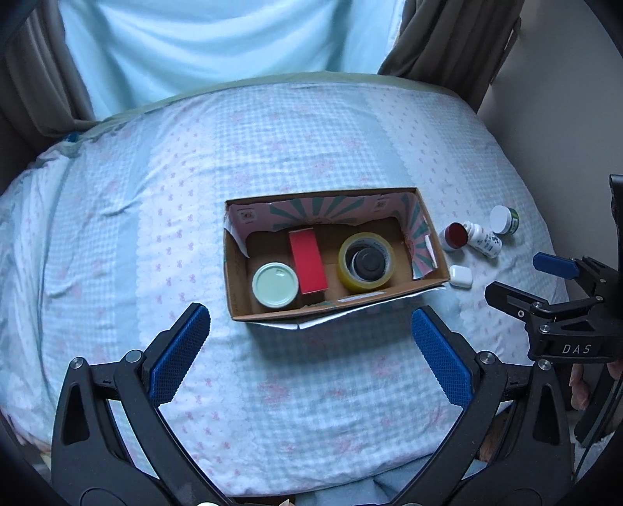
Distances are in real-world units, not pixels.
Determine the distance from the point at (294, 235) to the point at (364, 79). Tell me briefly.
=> Approximately 23.8 inches.
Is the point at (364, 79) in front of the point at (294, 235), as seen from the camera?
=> no
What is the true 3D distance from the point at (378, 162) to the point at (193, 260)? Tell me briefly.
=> It comes to 17.0 inches.
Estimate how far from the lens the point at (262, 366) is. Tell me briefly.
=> 13.0 inches.
